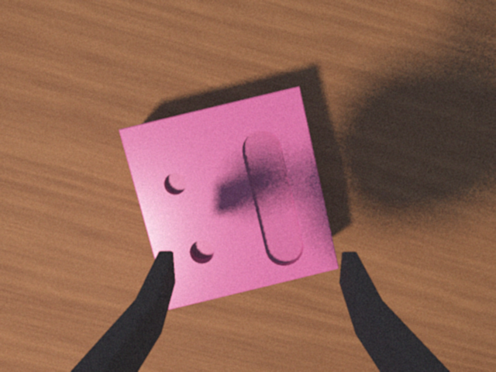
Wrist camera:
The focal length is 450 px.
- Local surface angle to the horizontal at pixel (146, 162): 0°
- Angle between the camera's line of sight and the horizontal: 82°
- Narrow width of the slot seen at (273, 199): 2.0 centimeters
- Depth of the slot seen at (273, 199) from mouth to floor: 0.4 centimeters
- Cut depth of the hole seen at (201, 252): 0.9 centimeters
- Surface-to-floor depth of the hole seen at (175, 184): 0.6 centimeters
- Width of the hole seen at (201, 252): 1.3 centimeters
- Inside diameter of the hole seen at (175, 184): 1.1 centimeters
